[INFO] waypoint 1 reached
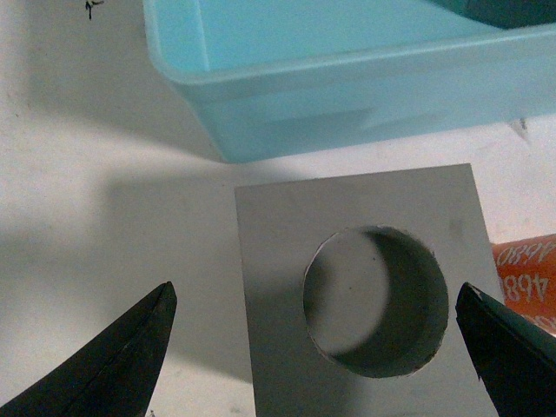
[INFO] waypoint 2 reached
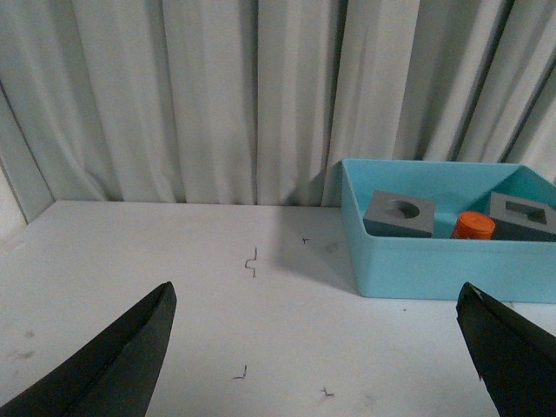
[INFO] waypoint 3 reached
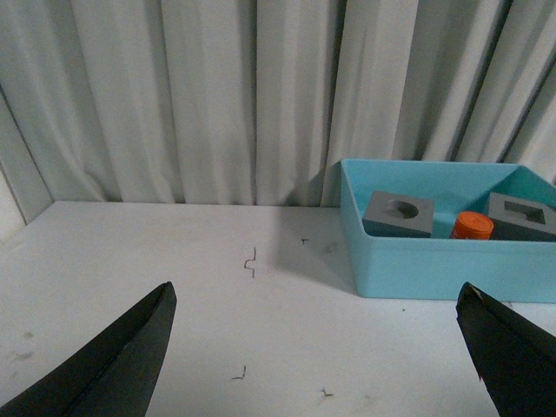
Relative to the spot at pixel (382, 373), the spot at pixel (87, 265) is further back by 15 cm.
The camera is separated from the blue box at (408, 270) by 42 cm.
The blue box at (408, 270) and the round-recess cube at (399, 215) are 10 cm apart.
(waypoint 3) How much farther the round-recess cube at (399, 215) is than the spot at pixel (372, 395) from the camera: 15 cm.
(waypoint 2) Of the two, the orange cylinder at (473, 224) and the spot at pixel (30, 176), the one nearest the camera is the orange cylinder at (473, 224).
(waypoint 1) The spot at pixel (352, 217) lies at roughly 12 cm from the camera.
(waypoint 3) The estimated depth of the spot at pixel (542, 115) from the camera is 55 cm.
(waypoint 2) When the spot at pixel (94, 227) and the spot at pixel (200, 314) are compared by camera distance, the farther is the spot at pixel (94, 227).
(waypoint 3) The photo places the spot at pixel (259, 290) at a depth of 47 cm.
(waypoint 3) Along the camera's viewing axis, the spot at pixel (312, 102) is 54 cm out.
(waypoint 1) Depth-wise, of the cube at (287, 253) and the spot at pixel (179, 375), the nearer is the cube at (287, 253).
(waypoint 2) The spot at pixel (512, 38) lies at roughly 49 cm from the camera.
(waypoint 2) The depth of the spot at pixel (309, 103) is 54 cm.
